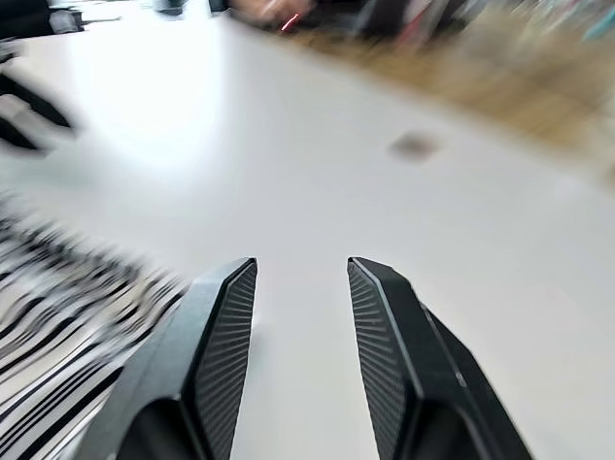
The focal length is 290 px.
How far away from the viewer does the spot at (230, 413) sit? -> 6.6 cm.
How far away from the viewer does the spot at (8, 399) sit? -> 12.6 cm.
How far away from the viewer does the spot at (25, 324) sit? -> 15.3 cm.
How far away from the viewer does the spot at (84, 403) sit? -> 13.0 cm.
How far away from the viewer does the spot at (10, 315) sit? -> 15.5 cm.
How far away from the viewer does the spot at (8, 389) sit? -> 12.9 cm.
